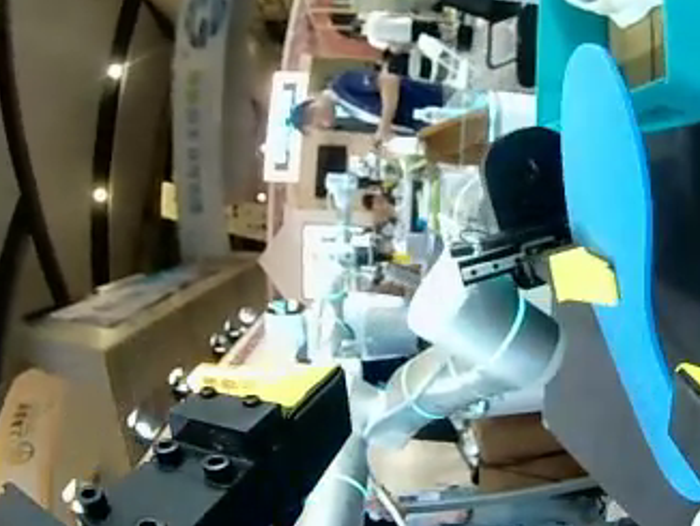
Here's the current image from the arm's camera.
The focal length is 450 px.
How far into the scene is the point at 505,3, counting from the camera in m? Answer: 1.60 metres
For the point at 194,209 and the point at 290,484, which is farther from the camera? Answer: the point at 194,209
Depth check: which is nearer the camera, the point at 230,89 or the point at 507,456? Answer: the point at 507,456
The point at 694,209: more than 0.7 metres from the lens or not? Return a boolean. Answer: false
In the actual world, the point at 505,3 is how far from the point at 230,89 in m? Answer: 5.79 metres
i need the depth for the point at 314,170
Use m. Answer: 6.32 metres
